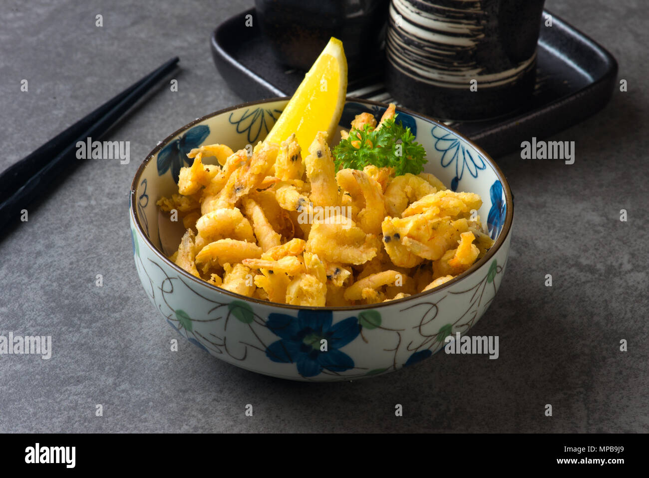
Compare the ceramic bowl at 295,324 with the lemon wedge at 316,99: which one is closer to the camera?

Looks like the ceramic bowl.

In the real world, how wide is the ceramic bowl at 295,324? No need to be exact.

About 5 inches, judging by the image.

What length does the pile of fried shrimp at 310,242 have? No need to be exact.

Roughly 4 inches.

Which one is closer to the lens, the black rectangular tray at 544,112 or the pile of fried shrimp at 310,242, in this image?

the pile of fried shrimp

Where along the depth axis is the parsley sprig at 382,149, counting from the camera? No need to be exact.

Roughly 15 inches from the viewpoint.

